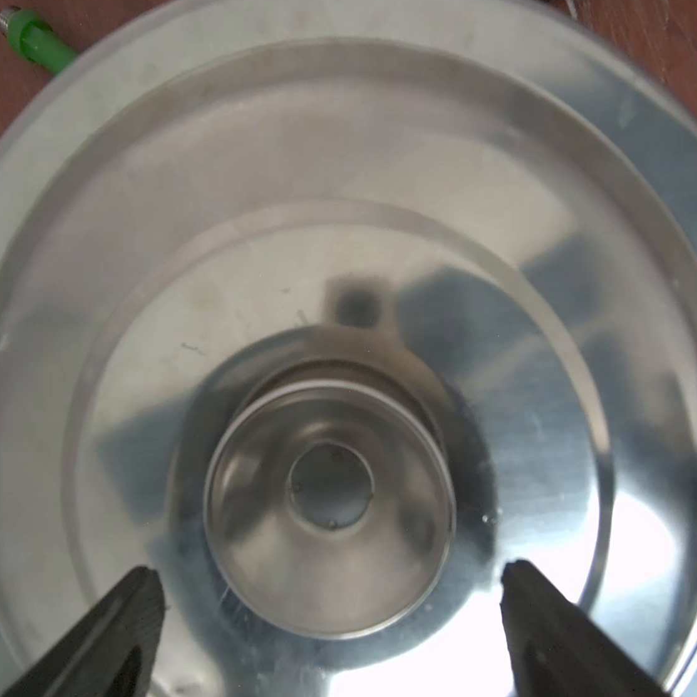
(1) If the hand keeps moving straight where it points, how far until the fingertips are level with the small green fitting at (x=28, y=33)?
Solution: 26.5 centimeters
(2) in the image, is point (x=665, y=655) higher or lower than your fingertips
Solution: lower
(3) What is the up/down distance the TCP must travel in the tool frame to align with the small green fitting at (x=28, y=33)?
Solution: up: 12.9 centimeters
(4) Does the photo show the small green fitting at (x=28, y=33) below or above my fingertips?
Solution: above
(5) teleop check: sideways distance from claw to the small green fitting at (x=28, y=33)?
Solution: left: 19.8 centimeters
